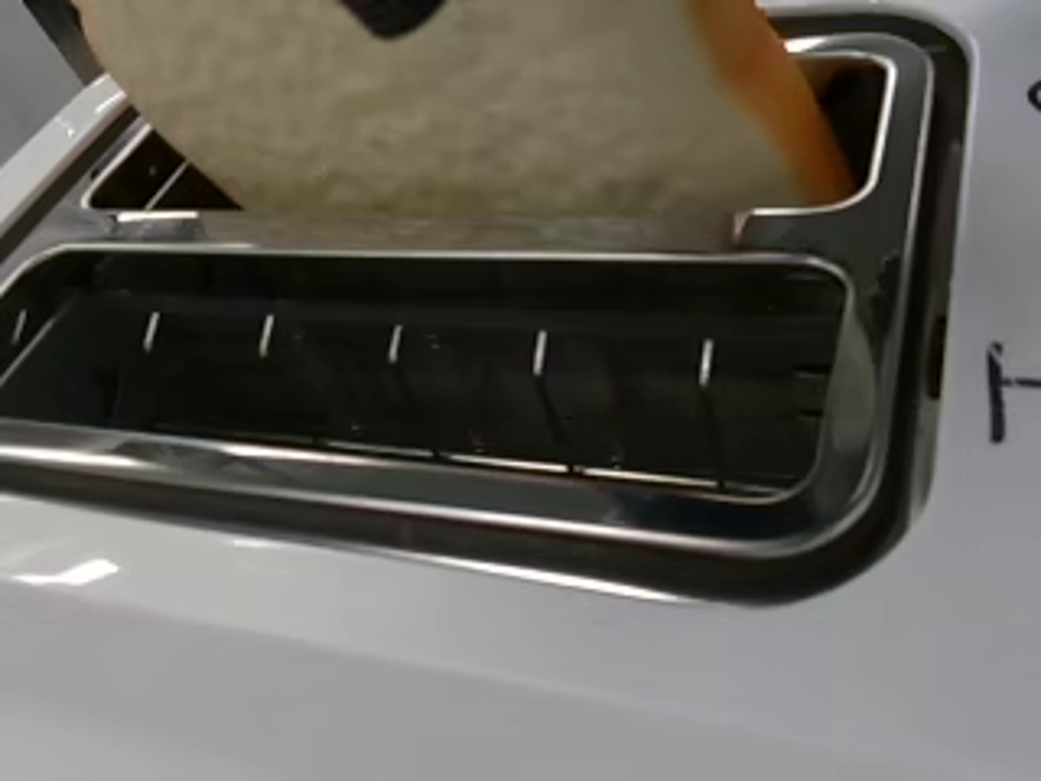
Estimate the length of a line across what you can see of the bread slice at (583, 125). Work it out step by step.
Actual size ≈ 10.1 cm
Opposite edges: (154, 125), (827, 125)
Size in the image = 827 − 154 = 673 px
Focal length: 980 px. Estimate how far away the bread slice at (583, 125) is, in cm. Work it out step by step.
Distance from the camera = focal length × actual size / size in the image = 980 × 10.1 / 673 = 14.7 cm
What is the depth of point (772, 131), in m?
0.131
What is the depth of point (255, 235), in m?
0.160
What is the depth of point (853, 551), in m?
0.093
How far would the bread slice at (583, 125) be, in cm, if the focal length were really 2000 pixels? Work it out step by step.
Distance from the camera = focal length × actual size / size in the image = 2000 × 10.1 / 673 = 30.0 cm
